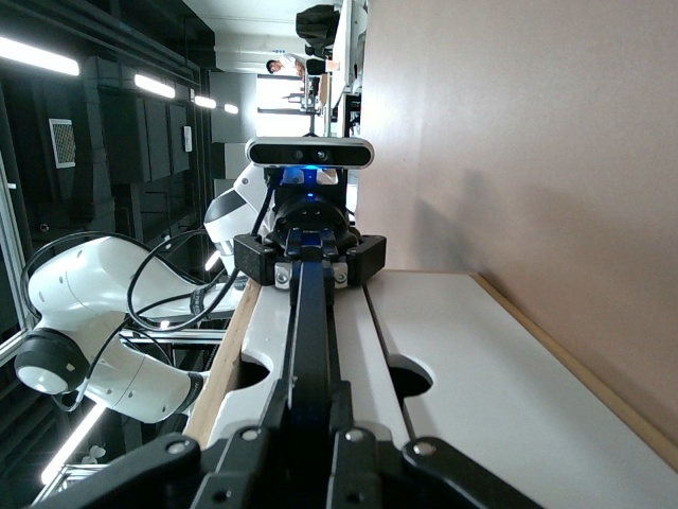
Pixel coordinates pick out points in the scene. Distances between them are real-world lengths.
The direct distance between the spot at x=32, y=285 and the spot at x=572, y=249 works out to 65 centimetres.
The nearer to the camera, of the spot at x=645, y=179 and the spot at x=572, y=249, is the spot at x=645, y=179.
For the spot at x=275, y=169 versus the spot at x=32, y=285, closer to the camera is the spot at x=275, y=169.
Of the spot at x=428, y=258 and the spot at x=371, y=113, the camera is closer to the spot at x=428, y=258.
